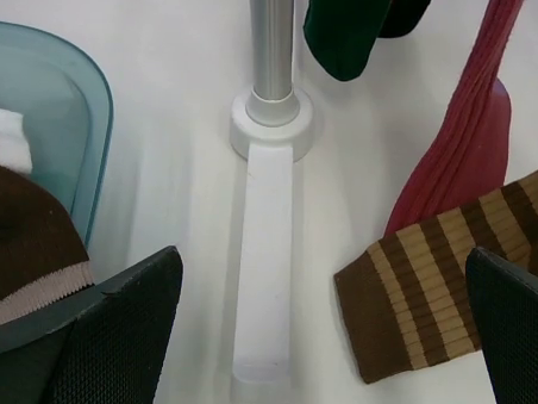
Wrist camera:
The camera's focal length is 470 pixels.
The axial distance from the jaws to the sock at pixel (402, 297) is 0.040 m.
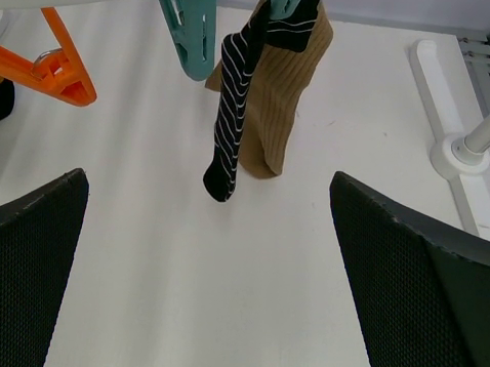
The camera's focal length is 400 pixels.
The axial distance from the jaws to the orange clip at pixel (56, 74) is 0.036 m.
